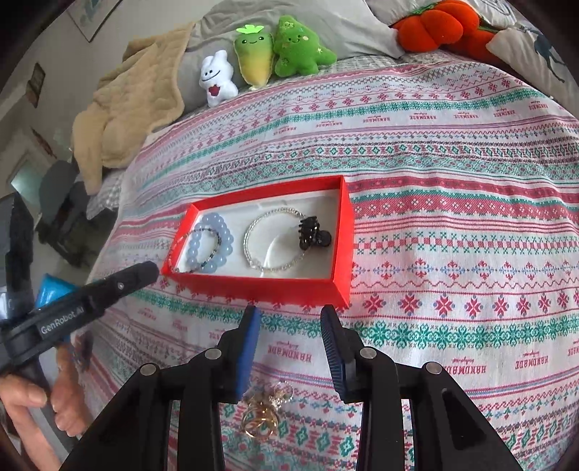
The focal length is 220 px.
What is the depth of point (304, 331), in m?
0.17
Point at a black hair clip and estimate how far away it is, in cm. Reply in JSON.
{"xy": [310, 234], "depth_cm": 15.6}
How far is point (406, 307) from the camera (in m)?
0.15
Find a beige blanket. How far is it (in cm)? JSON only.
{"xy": [137, 99], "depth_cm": 59.2}
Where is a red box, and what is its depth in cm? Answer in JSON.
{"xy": [312, 291], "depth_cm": 15.0}
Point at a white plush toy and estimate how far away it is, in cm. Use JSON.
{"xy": [216, 69], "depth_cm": 45.0}
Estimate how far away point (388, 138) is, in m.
0.24
